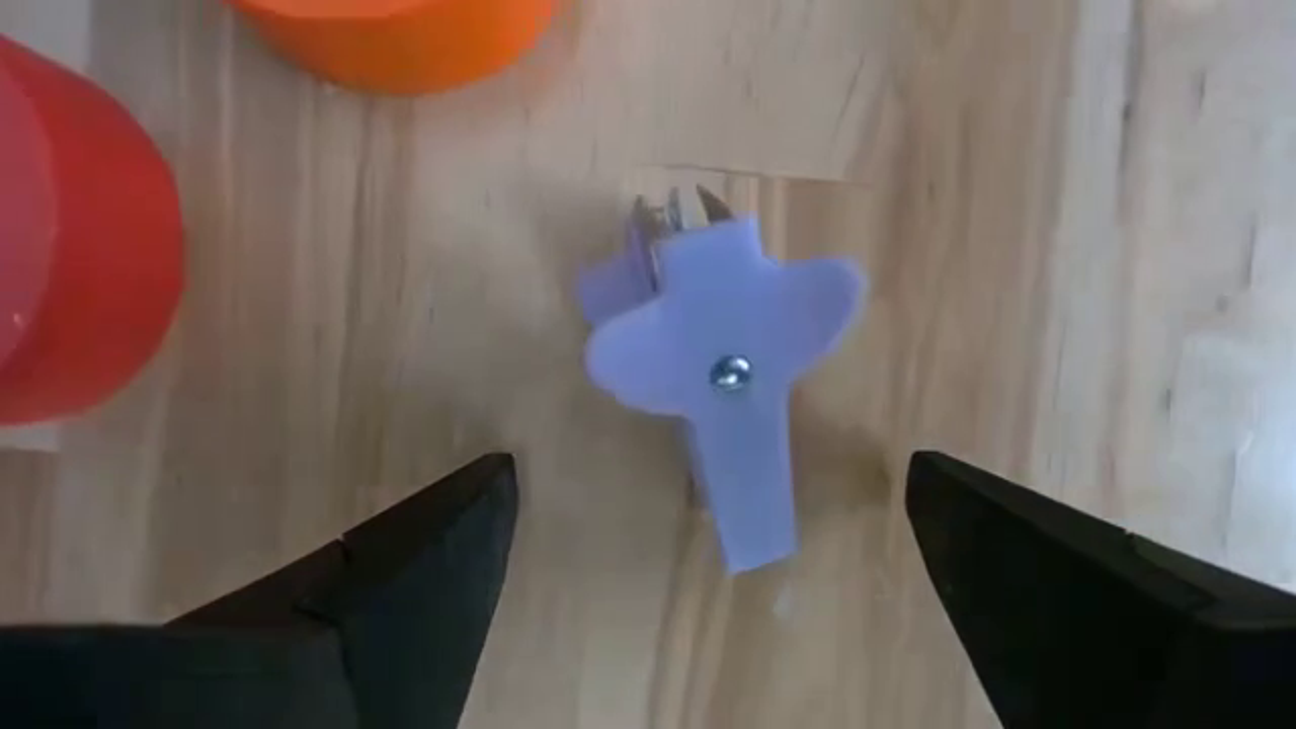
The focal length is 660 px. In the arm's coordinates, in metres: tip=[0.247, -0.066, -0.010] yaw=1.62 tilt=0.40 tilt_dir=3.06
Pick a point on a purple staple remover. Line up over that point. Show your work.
Purple staple remover: at (717, 320)
Spot straight below the gripper: (724, 480)
Gap right in the image ≈ -0.006 m
Gap up in the image ≈ 0.022 m
Image right, in the arm's axes = (cos(yaw), sin(yaw)) = (cos(1.62), sin(1.62)) = (-0.049, 0.999)
Image up, in the arm's axes = (-sin(yaw), cos(yaw)) = (-0.999, -0.049)
Move = gap right * image right + gap up * image up = -0.006 * (-0.049, 0.999) + 0.022 * (-0.999, -0.049) = (-0.022, -0.007) m
Goal = tip + move = (0.247, -0.066) + (-0.022, -0.007) = (0.225, -0.073) m
Length of the move = sqrt((-0.022)^2 + (-0.007)^2) = 0.023 m
Lined up before the move (within 0.02 m)? 0.023 >= 0.02, so no
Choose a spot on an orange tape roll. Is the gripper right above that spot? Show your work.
Orange tape roll: at (393, 47)
Spot straight below the gripper: (724, 480)
Gap right in the image ≈ -0.050 m
Gap up in the image ≈ 0.065 m
Image right, in the arm's axes = (cos(yaw), sin(yaw)) = (cos(1.62), sin(1.62)) = (-0.049, 0.999)
Image up, in the arm's axes = (-sin(yaw), cos(yaw)) = (-0.999, -0.049)
Move = gap right * image right + gap up * image up = -0.050 * (-0.049, 0.999) + 0.065 * (-0.999, -0.049) = (-0.062, -0.053) m
Goal = tip + move = (0.247, -0.066) + (-0.062, -0.053) = (0.185, -0.119) m
Length of the move = sqrt((-0.062)^2 + (-0.053)^2) = 0.082 m
Lined up (within 0.02 m)? 0.082 >= 0.02, so no
